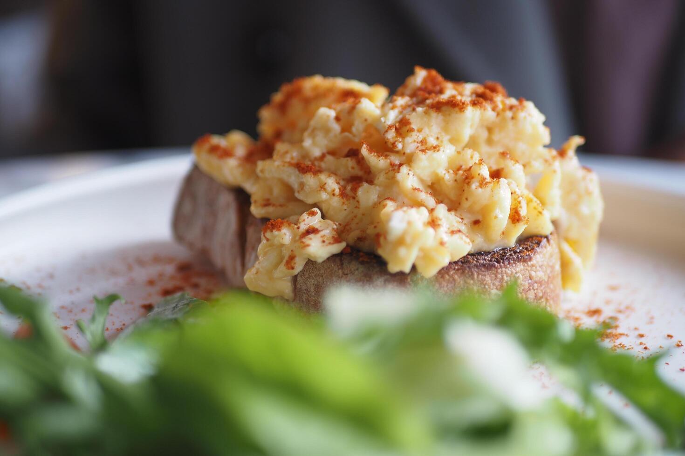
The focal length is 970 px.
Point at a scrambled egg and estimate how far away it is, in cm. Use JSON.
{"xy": [404, 176], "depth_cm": 23.4}
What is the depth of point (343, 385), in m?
0.167
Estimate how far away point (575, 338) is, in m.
0.195
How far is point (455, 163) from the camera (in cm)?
24.3
